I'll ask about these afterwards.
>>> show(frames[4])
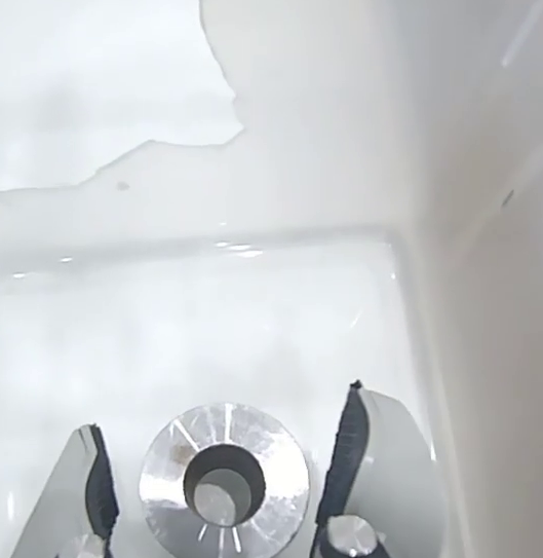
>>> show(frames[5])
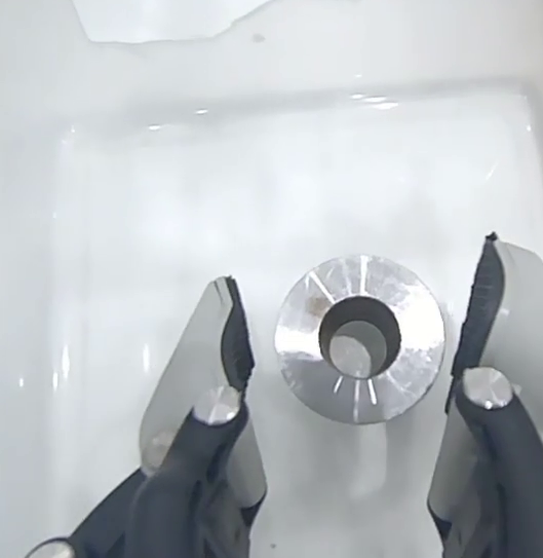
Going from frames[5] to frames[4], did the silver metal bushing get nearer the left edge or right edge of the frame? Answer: Left edge
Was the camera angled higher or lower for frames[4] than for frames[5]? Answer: Higher
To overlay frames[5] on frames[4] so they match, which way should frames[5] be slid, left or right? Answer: Left
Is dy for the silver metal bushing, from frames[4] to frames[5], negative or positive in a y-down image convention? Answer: Negative
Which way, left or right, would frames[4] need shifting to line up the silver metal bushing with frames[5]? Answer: Right
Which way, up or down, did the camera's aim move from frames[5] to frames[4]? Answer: Up
